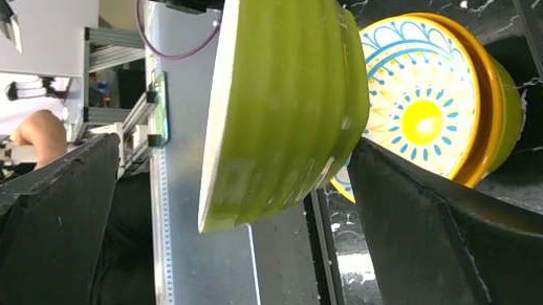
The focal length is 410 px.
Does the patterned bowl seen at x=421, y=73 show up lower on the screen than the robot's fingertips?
No.
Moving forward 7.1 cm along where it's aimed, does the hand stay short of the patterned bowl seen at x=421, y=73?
Yes.
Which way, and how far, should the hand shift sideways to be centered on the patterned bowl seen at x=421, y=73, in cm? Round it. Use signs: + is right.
13
